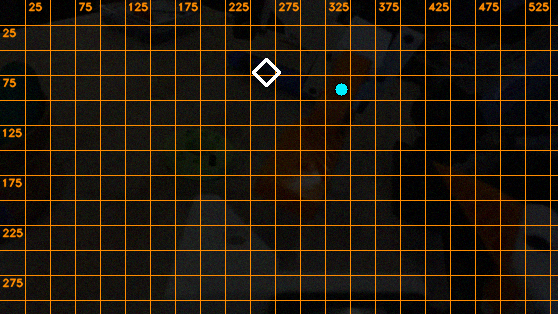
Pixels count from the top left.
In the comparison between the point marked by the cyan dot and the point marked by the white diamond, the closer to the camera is the point marked by the cyan dot.
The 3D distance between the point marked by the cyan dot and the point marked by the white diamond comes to 45.8 cm.
